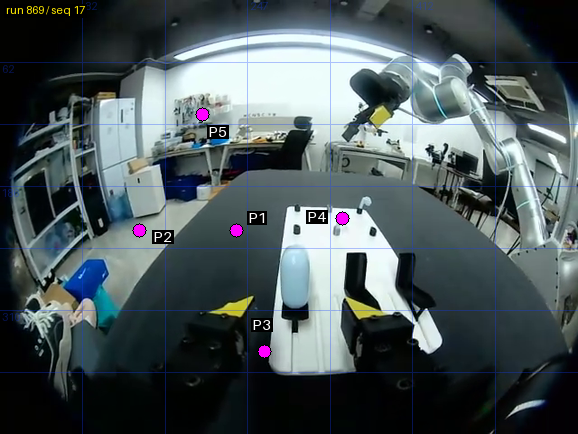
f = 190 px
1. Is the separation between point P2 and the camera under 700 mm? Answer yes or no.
No
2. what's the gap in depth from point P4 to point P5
Approximately 2228 mm
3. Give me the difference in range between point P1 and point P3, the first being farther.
Approximately 166 mm
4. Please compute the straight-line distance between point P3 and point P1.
Approximately 208 mm
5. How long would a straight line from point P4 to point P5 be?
Approximately 3438 mm
